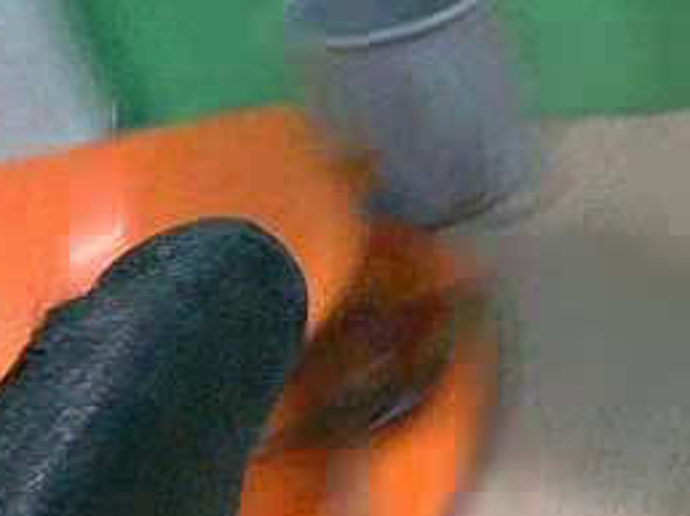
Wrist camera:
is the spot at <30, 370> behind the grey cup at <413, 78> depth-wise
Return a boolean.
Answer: False
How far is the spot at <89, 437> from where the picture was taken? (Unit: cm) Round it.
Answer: 7 cm.
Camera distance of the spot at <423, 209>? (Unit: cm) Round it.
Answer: Roughly 36 cm.
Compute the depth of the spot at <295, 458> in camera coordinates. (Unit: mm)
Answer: The spot at <295, 458> sits about 281 mm away.
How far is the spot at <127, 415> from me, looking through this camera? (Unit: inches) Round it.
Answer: Roughly 3 in.
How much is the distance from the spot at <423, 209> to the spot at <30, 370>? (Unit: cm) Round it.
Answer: Straight line: 29 cm.
